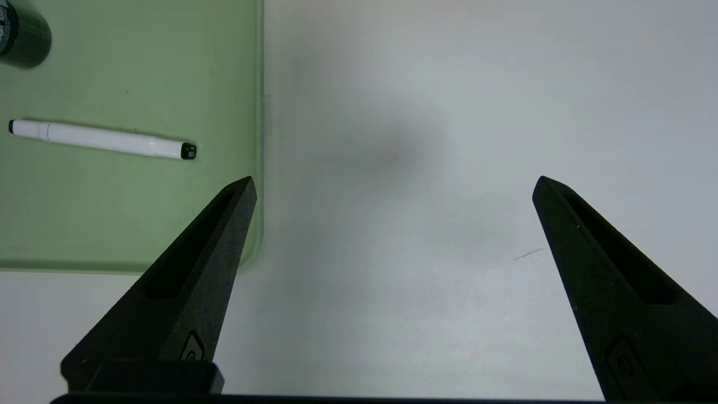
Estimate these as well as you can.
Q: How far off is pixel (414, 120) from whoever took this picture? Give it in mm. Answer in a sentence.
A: It's 273 millimeters away.
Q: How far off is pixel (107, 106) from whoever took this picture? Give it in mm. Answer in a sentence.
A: It's 293 millimeters away.
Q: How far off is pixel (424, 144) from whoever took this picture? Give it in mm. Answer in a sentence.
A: It's 273 millimeters away.
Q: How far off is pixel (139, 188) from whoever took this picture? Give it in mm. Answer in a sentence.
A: It's 294 millimeters away.
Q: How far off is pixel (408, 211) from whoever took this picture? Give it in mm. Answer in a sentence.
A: It's 275 millimeters away.
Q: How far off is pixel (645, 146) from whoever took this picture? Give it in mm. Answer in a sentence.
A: It's 258 millimeters away.
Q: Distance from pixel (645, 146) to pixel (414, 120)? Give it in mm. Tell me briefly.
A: 166 millimeters or so.
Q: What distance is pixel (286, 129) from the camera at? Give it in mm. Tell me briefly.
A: Depth: 283 millimeters.
